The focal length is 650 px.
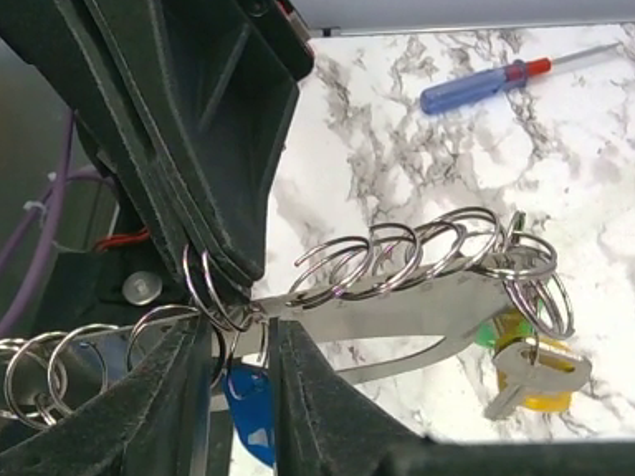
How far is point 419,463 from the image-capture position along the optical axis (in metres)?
0.035

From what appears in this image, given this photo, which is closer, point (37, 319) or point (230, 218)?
point (230, 218)

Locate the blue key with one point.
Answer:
(250, 407)

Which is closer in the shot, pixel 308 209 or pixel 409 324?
pixel 409 324

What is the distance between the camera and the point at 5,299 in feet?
1.548

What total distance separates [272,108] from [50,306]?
0.349 meters

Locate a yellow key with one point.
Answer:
[538, 380]

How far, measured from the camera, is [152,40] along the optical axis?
14.3 centimetres

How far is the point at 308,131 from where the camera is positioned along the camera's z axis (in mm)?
576

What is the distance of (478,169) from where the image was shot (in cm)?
53.4

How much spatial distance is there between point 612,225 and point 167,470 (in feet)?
1.504

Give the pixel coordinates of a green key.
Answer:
(486,336)

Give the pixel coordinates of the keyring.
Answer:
(402, 318)

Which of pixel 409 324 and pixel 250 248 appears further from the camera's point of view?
pixel 409 324

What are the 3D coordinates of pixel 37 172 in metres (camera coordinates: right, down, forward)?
(-0.250, -0.058, 0.560)

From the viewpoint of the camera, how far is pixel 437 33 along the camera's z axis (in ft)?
2.152

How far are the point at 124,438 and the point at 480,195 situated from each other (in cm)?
46.5

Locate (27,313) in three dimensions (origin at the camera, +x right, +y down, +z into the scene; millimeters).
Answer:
(-216, 56, 465)

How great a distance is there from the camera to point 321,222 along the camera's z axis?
508mm

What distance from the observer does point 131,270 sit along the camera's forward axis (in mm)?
483

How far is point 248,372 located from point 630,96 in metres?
0.533
